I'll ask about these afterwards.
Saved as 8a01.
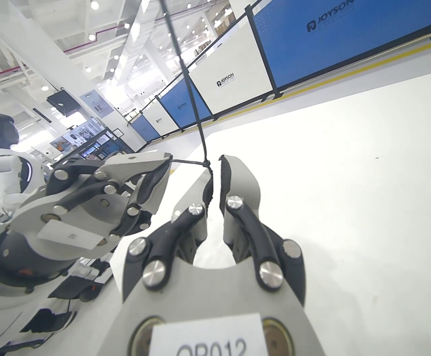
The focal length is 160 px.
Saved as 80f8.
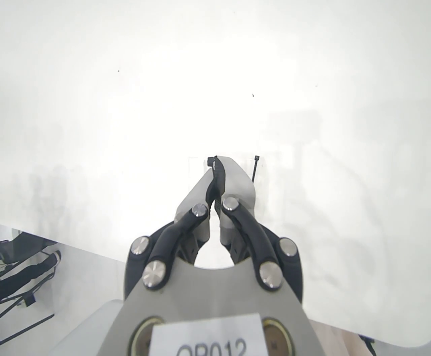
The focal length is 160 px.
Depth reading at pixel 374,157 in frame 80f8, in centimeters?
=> 16.4cm
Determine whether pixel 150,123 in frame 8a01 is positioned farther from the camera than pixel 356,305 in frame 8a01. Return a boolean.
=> true
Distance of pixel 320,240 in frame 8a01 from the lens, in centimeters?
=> 18.0cm
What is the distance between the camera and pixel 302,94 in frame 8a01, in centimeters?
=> 181.9cm
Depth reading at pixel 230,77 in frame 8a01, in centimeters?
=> 239.9cm
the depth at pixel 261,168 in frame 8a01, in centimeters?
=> 33.2cm
